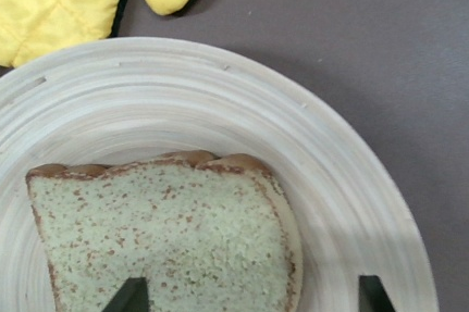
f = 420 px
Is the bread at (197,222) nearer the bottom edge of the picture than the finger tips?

No

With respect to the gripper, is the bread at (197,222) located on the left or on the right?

Left

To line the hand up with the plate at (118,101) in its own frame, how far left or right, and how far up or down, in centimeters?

7.6 cm left, 7.1 cm up

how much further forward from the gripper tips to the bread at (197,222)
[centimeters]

5.1 cm

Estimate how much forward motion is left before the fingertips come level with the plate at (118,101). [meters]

0.070 m

